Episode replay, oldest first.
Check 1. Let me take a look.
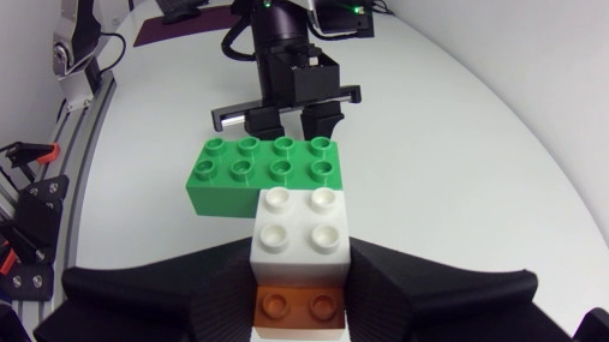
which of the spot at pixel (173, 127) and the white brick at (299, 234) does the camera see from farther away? The spot at pixel (173, 127)
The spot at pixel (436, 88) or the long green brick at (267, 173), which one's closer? The long green brick at (267, 173)
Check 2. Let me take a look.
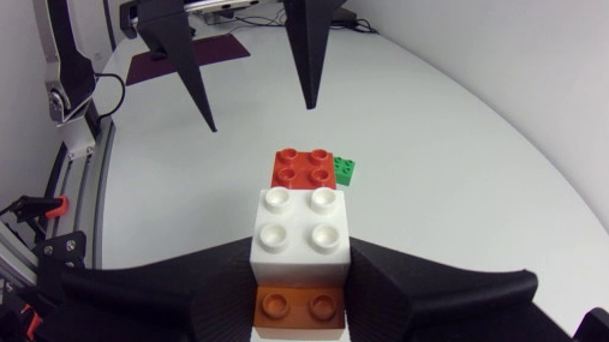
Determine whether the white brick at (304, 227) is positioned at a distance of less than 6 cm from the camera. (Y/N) N
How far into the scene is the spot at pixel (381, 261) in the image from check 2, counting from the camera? 6.7 cm
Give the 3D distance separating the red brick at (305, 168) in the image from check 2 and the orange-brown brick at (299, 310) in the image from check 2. 7.5 cm
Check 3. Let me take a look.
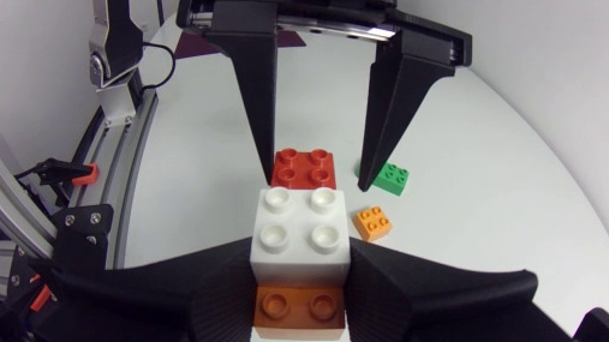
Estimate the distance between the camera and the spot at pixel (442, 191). 35.6 cm
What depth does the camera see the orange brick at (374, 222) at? 28.7 cm
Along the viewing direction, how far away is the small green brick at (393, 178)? 34.0 cm
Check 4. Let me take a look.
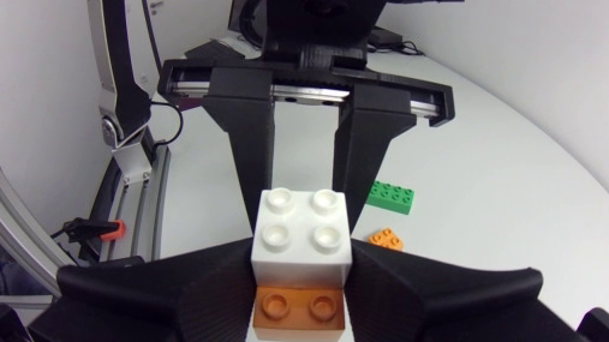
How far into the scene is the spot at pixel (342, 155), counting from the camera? 12.6 cm
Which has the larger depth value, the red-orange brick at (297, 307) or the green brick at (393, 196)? The green brick
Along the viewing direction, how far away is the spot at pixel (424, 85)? 13.4 cm
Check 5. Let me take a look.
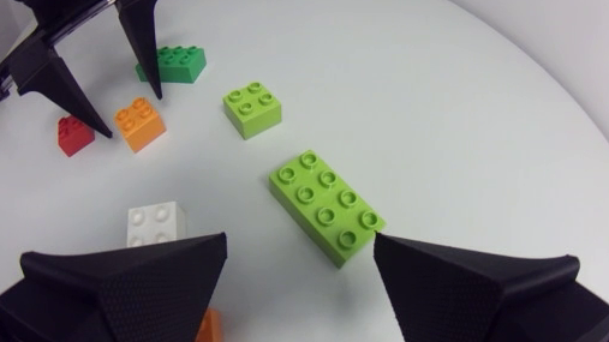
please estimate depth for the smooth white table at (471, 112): 22.4 cm
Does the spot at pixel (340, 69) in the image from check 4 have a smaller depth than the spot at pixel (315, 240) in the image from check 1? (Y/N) N
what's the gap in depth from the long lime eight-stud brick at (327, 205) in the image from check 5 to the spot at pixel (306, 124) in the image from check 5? 5.6 cm
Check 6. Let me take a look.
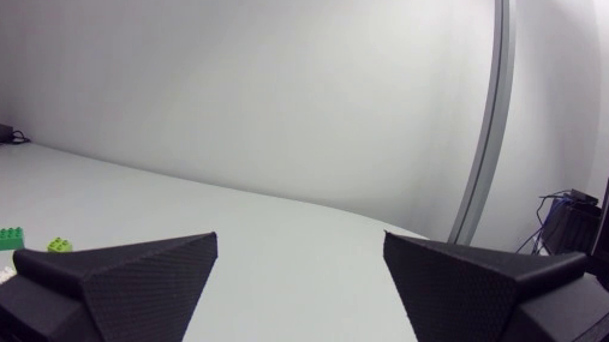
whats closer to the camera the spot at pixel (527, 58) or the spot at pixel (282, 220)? The spot at pixel (282, 220)
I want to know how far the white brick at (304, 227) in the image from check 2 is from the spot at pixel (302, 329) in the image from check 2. 3.6 cm
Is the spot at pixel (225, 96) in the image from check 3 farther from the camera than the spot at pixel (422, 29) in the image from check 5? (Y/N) Y
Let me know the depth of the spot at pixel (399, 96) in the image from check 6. 77.3 cm
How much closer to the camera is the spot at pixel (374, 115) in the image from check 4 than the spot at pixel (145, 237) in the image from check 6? 28.9 cm
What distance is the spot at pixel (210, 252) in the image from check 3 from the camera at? 7.5 cm
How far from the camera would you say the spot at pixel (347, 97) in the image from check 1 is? 29.3 cm
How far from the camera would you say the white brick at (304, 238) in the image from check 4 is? 8.7 cm
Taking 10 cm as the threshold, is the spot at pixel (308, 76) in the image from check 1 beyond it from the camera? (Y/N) Y
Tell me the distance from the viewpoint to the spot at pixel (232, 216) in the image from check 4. 37.7 cm
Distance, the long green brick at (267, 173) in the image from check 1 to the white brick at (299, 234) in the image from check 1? 3.3 cm
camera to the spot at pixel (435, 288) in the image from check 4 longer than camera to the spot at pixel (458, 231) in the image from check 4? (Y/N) N
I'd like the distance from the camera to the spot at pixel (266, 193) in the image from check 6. 80.9 cm
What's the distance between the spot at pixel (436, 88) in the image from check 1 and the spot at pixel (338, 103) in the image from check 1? 36.6 cm
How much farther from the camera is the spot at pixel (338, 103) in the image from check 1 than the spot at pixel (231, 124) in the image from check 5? 8.2 cm
